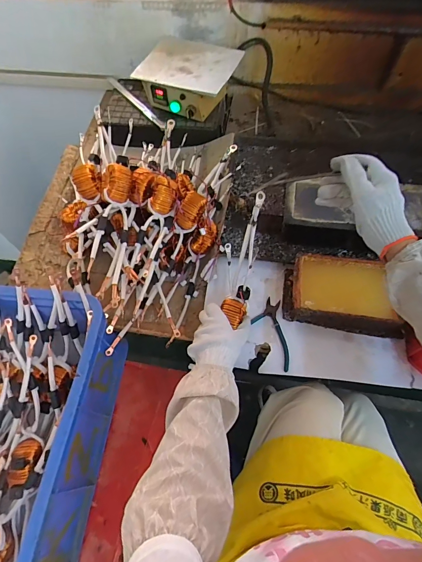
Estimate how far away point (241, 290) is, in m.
0.582
